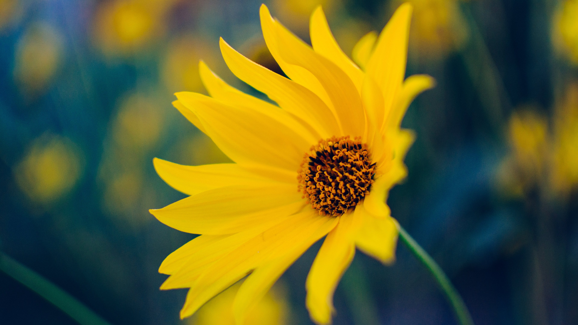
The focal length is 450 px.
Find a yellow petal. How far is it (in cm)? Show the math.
Position in the image: (249, 258)
Edge pixels: (181, 310), (330, 217)
Apparent span = √((330 - 181)² + (310 - 217)²) = 176 px
True span ≈ 3.3 cm
Depth = focal length × true span / apparent span = 450 × 3.3 / 176 = 8.4 cm
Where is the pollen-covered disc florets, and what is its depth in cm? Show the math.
Position in the image: (336, 174)
Edge pixels: (314, 208), (359, 139)
Apparent span = √((359 - 314)² + (208 - 139)²) = 82 px
True span ≈ 1.8 cm
Depth = focal length × true span / apparent span = 450 × 1.8 / 82 = 9.9 cm
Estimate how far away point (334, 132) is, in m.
0.098
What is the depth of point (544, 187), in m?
0.134
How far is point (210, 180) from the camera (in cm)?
9.5
